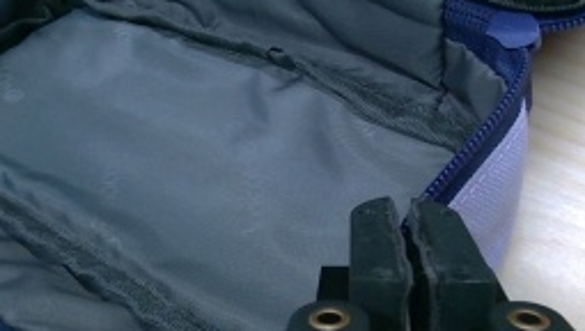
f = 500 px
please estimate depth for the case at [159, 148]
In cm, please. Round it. 19 cm
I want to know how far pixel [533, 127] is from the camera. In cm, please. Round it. 15 cm
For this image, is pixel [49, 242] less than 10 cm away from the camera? nope
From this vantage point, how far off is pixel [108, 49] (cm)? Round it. 22 cm
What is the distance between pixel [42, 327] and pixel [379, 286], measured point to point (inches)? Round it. 5 in
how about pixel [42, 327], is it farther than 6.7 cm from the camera yep
